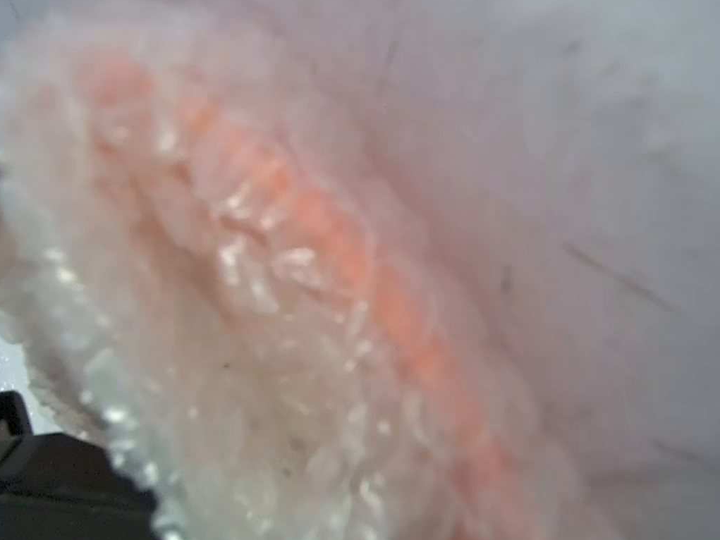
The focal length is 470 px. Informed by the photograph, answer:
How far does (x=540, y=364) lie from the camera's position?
6.1 centimetres

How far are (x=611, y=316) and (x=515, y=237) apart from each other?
0.044ft

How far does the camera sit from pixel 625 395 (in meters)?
0.056

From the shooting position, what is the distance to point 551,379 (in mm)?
61

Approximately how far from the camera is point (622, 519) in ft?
0.215

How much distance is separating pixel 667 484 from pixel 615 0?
52 mm

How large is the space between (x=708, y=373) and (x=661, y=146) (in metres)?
0.023

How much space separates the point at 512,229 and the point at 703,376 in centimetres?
2.5

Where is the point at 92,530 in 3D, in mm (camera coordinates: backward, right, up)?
(-85, -50, -45)

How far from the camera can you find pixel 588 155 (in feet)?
0.156

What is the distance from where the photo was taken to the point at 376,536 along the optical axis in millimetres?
68

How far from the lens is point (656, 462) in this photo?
58 mm

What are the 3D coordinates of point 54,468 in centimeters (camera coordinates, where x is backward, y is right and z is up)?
(-9.1, -6.1, -3.7)

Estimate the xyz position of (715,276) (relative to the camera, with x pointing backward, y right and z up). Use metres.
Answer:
(-0.045, 0.034, -0.001)

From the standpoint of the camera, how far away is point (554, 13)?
0.044 metres

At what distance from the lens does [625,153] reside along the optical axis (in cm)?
4.6
